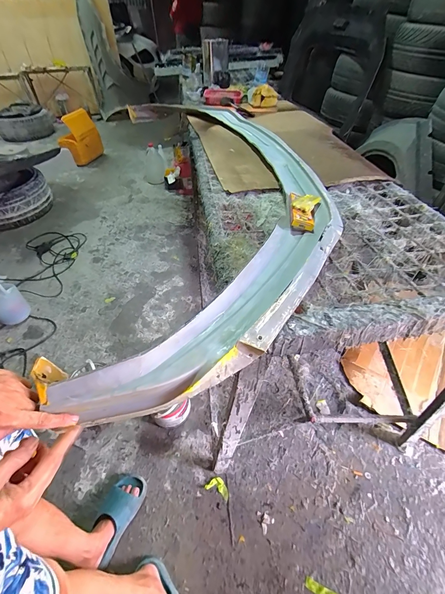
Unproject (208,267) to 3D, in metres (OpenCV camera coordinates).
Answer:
(-0.058, -0.125, 1.194)

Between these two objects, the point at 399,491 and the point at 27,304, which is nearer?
the point at 399,491

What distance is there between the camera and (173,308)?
1.57 m

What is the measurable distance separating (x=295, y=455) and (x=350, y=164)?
1074 millimetres

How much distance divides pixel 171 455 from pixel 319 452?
558 mm

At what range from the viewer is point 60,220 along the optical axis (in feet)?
7.16

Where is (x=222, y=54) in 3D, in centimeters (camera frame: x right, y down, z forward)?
(-0.1, -172.2, 201.2)

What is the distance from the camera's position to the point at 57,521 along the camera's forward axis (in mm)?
727

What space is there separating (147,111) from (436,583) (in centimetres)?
230.9

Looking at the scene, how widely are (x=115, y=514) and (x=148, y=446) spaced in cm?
23.8

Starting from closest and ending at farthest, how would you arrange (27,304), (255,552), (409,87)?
1. (255,552)
2. (27,304)
3. (409,87)

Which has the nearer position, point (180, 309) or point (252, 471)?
point (252, 471)

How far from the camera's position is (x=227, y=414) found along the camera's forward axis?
0.66 m

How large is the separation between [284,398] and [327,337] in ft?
2.76

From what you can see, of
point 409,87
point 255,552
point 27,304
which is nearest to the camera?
point 255,552

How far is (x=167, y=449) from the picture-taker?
1.09 meters

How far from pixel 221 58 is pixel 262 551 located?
2.77 metres

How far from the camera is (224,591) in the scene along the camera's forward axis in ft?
2.71

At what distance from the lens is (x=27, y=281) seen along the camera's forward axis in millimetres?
1703

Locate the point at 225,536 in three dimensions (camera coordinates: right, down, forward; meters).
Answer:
(0.011, 0.771, 0.909)

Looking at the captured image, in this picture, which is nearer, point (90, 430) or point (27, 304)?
point (90, 430)

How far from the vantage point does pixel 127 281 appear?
1.71 metres

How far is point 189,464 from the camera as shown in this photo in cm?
105.0
